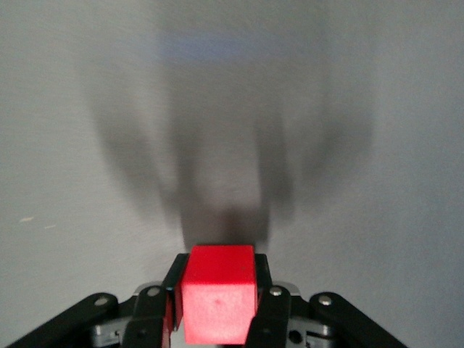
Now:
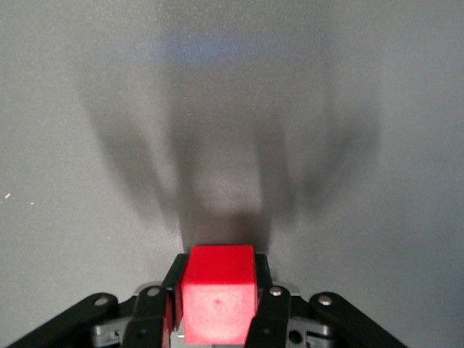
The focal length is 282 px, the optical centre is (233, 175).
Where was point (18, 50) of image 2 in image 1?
[51, 89]
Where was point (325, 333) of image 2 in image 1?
on the gripper
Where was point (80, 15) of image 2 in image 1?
[111, 60]
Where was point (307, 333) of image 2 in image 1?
on the gripper
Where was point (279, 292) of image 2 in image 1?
on the gripper
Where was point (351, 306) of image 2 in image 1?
on the gripper
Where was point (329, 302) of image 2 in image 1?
on the gripper
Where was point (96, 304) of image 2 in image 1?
on the gripper
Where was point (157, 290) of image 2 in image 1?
on the gripper
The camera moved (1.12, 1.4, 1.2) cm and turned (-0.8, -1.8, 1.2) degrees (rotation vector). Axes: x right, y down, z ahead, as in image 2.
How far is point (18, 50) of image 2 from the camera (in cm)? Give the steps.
In image 1: (51, 89)
Lens distortion: small
Without the rotation = (51, 89) rotated by (0.8, 1.8, -1.2) degrees = (61, 90)
Shift in x = 61 - 18 = 43 px
Pixels from centre = 61 - 233 = -172 px
Depth = (focal length * move right - pixels from centre * move ahead) / shift = (282 * 1.12 - (-172) * 1.2) / 43 = (315.84 - (-206.4)) / 43 = 522.24 / 43 = 12.1 cm
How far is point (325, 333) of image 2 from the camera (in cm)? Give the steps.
In image 1: it moves with the camera, so can't triangulate
Depth by eye ~ 10.0 cm
